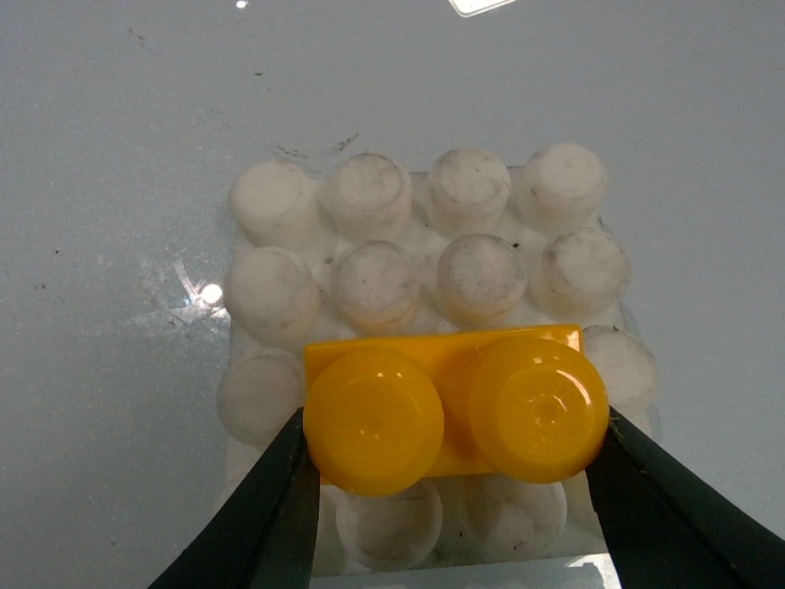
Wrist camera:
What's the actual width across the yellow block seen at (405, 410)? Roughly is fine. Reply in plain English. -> 3 cm wide.
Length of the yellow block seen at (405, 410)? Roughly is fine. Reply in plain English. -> It comes to about 5 cm.
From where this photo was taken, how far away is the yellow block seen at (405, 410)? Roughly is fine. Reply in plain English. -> It's roughly 8 cm from the lens.
